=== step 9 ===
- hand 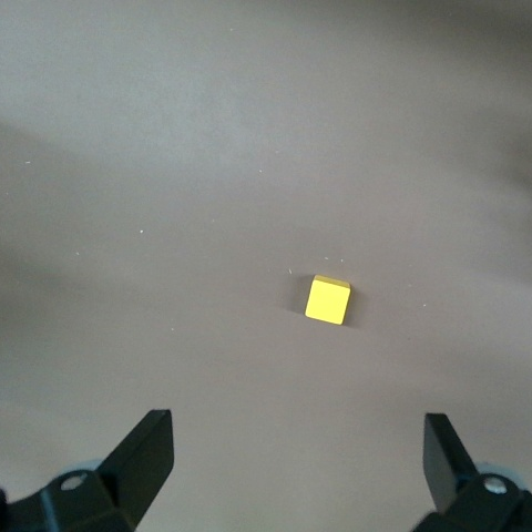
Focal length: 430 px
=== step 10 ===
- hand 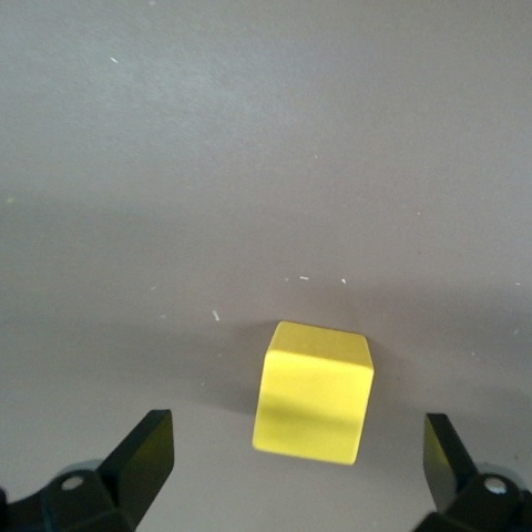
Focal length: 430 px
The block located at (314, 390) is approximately 2in in width.
